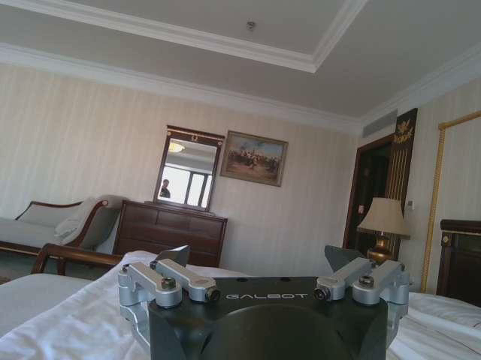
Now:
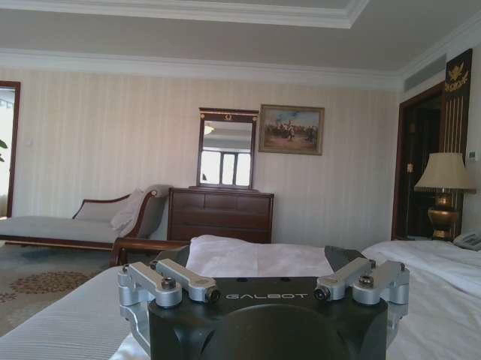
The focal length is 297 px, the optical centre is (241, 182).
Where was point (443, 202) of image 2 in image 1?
[381, 245]
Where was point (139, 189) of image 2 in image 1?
[92, 197]
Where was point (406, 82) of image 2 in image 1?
[364, 129]
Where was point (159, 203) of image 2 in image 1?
[111, 214]
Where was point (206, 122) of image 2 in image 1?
[172, 140]
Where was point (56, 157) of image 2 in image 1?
[10, 153]
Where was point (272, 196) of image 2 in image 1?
[225, 220]
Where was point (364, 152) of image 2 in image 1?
[320, 189]
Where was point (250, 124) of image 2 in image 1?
[215, 148]
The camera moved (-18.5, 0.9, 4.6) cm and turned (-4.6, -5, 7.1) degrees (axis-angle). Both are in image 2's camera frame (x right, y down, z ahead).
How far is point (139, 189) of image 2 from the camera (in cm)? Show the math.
Match in image 1: (92, 197)
Lens distortion: small
Without the rotation = (92, 197) rotated by (4.6, 5, -7.1) degrees = (125, 189)
Shift in x = 125 - 139 = -14 px
Pixels from centre = 125 - 241 = -116 px
Depth = (focal length × move right - pixels from centre × move ahead) / shift = (297 × (-18.5) - (-116) × 4.6) / (-14) = (-5494.5 - (-533.6)) / (-14) = -4960.9 / (-14) = 354.3 cm
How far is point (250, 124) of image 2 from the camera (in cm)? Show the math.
Match in image 1: (215, 148)
Lens distortion: small
Without the rotation = (215, 148) rotated by (4.6, 5, -7.1) degrees = (235, 126)
Shift in x = 235 - 250 = -15 px
Pixels from centre = 235 - 241 = -6 px
Depth = (focal length × move right - pixels from centre × move ahead) / shift = (297 × (-18.5) - (-6) × 4.6) / (-15) = (-5494.5 - (-27.6)) / (-15) = -5466.9 / (-15) = 364.5 cm
